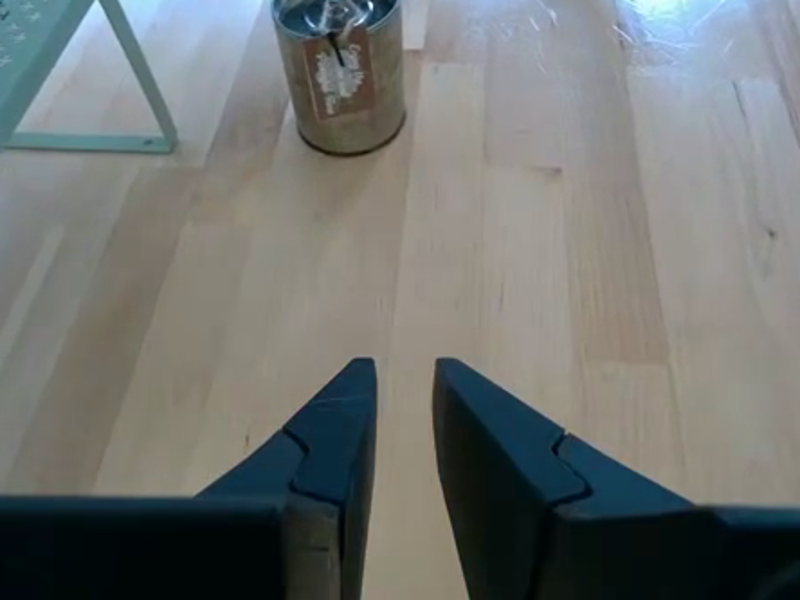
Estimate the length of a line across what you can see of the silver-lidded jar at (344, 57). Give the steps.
Real span ≈ 7.0 cm
Endpoints: (283, 60), (402, 56)
Span in the image = sqrt((402 - 283)^2 + (60 - 56)^2) = 119 px
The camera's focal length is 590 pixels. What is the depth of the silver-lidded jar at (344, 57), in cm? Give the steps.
Distance from the camera = focal length * real span / span in the image = 590 * 7.0 / 119 = 34.7 cm
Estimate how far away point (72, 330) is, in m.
0.341
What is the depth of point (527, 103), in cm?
39.9
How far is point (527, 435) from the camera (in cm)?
7.3
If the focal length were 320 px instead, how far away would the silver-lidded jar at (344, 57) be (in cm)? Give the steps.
Distance from the camera = focal length * real span / span in the image = 320 * 7.0 / 119 = 18.8 cm
